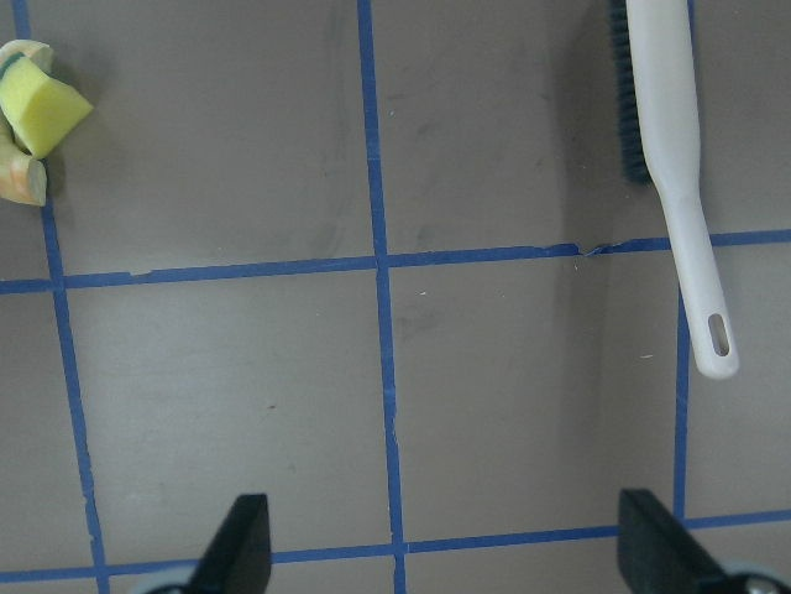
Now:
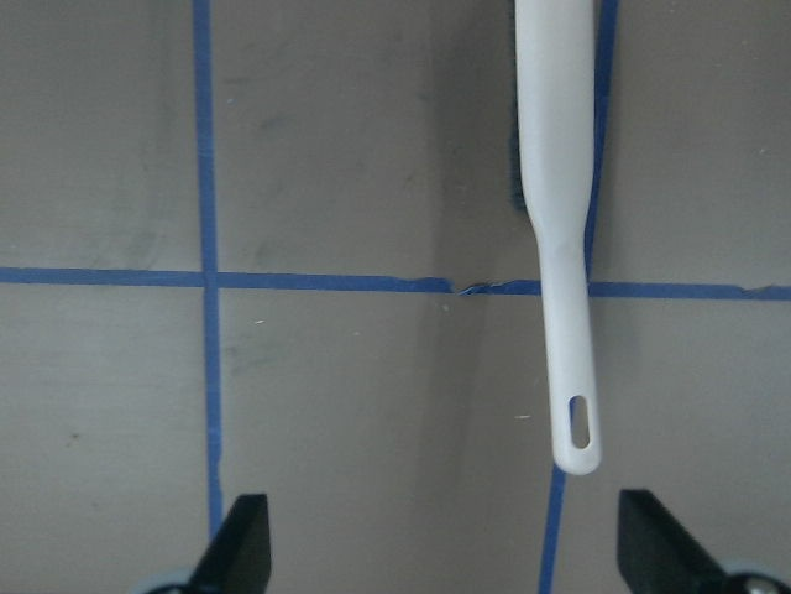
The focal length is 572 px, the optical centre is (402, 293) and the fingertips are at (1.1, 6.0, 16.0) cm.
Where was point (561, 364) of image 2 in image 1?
[697, 290]
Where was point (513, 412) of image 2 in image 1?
[638, 353]
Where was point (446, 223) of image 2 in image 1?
[572, 197]
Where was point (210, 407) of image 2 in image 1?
[385, 371]
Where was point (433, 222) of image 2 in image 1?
[561, 197]
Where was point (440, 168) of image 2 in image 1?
[563, 152]
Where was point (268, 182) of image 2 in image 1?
[425, 177]
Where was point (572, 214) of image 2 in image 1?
[690, 173]
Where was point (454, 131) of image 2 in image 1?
[572, 122]
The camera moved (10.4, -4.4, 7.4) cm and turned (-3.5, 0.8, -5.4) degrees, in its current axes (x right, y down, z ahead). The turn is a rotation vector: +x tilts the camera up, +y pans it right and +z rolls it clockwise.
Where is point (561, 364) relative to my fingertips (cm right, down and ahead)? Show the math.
In image 1: (697, 290)
Lens distortion: small
With the camera's turn undone = (697, 290) rotated by (3.5, -0.8, 5.4) degrees = (688, 282)
Disparity in x = 688 - 561 = 127 px
Pixels from centre = 688 - 402 = 286 px
Depth = (focal length × move right - pixels from centre × move ahead) / disparity = (572 × 10.4 - 286 × 7.4) / 127 = (5948.8 - 2116.4) / 127 = 3832.4 / 127 = 30.2 cm
Right of the camera = (x - centre x) × depth / focal length = (561 - 402) × 30.2 / 572 = 8.4 cm
Down from the camera = (y - centre y) × depth / focal length = (364 - 293) × 30.2 / 572 = 3.7 cm
Offset = (right, down, depth) - fingertips = (8.4, 3.7, 30.2) - (1.1, 6.0, 16.0) = (7.3, -2.3, 14.2) cm
Is that point where the fingertips would close? no
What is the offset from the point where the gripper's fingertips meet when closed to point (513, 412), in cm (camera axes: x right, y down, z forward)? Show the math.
In image 1: (638, 353)
Lens distortion: small
With the camera's turn undone = (638, 353) rotated by (3.5, -0.8, 5.4) degrees = (622, 339)
Disparity in x = 622 - 513 = 109 px
Pixels from centre = 622 - 402 = 220 px
Depth = (focal length × move right - pixels from centre × move ahead) / disparity = (572 × 10.4 - 220 × 7.4) / 109 = (5948.8 - 1628) / 109 = 4320.8 / 109 = 39.6 cm
Right of the camera = (x - centre x) × depth / focal length = (513 - 402) × 39.6 / 572 = 7.7 cm
Down from the camera = (y - centre y) × depth / focal length = (412 - 293) × 39.6 / 572 = 8.2 cm
Offset = (right, down, depth) - fingertips = (7.7, 8.2, 39.6) - (1.1, 6.0, 16.0) = (6.6, 2.2, 23.6) cm
Is that point where the fingertips would close? no
